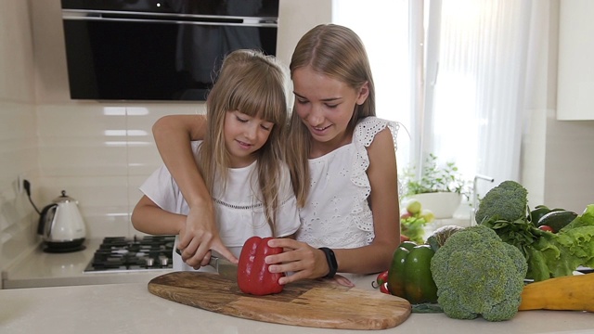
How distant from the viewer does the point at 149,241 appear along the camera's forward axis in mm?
2422

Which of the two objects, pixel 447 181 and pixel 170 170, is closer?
pixel 170 170

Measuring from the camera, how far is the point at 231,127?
4.07ft

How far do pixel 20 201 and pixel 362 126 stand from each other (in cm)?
142

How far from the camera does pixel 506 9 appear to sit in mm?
2912

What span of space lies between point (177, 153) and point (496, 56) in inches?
86.2

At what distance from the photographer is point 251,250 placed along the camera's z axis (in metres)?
0.98

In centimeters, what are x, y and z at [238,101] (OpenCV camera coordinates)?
(-12, -14, 122)

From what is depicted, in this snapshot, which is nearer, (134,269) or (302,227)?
(302,227)

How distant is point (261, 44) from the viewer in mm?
2338

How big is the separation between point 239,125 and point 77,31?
1263 mm

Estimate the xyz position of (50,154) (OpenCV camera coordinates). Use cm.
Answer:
(-103, -5, 241)

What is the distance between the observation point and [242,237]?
52.9 inches

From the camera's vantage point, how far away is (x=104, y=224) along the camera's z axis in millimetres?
2490

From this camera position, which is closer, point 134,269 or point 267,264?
point 267,264

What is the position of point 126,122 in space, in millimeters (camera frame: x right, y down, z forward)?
(-730, -193, 2469)

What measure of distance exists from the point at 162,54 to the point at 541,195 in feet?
6.44

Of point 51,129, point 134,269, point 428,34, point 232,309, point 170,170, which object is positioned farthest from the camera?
point 428,34

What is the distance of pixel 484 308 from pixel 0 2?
6.07 ft

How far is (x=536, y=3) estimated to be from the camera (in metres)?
2.89

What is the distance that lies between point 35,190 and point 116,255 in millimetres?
491

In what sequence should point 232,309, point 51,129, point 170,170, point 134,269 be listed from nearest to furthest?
point 232,309 < point 170,170 < point 134,269 < point 51,129

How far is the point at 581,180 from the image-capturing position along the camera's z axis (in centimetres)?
295
